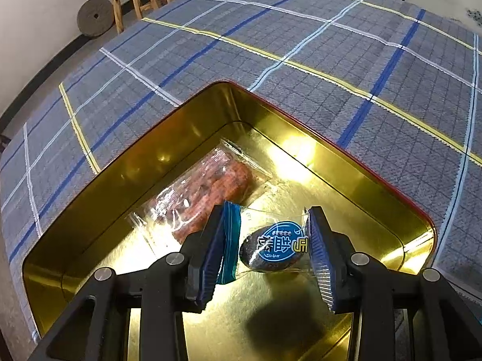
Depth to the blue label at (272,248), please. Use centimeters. about 10.1cm
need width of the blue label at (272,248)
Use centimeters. about 2.2cm
